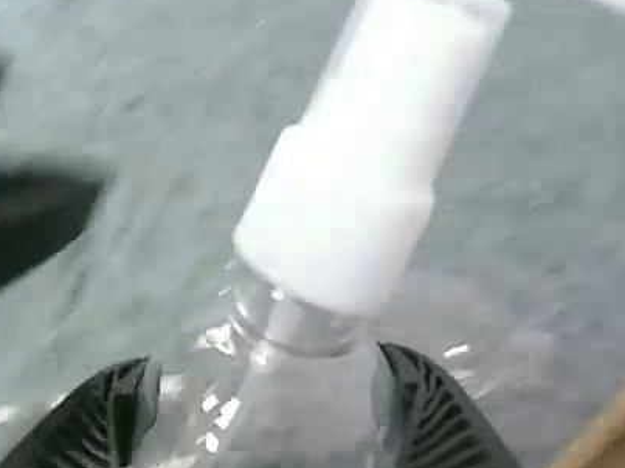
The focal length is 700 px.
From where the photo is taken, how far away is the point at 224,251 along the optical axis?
0.272 meters

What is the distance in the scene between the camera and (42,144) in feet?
0.987

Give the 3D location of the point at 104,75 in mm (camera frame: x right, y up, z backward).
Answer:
(-98, 75, -328)

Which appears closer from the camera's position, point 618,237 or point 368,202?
point 368,202

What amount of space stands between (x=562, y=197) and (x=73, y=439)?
24.7 cm

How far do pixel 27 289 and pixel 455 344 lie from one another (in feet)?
0.521

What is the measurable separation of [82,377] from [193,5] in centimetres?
20.8

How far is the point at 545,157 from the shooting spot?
0.313 m

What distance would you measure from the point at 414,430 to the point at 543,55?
0.305 m

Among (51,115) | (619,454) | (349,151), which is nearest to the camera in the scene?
(349,151)

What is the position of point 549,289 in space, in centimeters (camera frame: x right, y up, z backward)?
(9.0, -2.1, -26.9)

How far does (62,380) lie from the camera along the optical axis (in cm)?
23.9

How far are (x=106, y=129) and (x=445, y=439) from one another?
0.247 m

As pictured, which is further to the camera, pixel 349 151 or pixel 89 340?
pixel 89 340

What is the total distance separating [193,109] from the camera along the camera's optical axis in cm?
31.6

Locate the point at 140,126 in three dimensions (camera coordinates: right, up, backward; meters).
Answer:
(-0.077, 0.048, -0.309)

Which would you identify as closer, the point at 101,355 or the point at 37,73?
the point at 101,355

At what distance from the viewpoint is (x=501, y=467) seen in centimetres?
9.3

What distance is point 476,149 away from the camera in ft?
1.026

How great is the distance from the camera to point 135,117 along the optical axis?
0.313 meters

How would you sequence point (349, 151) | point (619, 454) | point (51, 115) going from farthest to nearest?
1. point (51, 115)
2. point (619, 454)
3. point (349, 151)

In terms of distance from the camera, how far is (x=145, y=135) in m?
0.306
